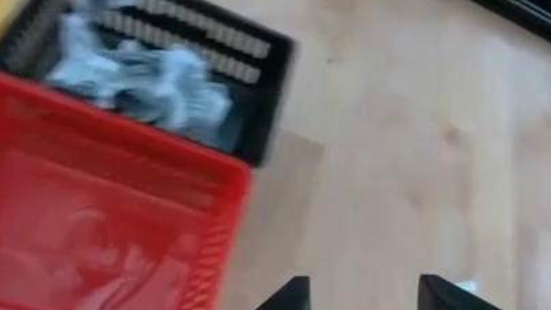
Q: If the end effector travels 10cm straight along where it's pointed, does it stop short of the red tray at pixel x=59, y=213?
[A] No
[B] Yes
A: B
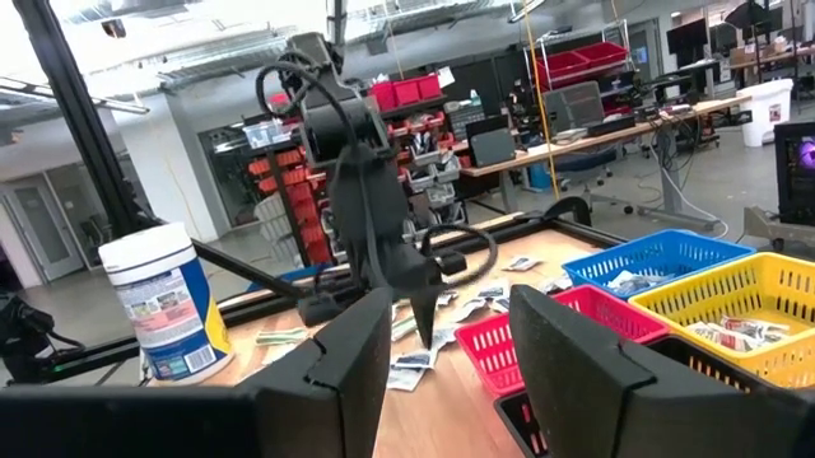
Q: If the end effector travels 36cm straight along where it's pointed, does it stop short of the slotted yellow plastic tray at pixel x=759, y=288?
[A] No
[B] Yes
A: A
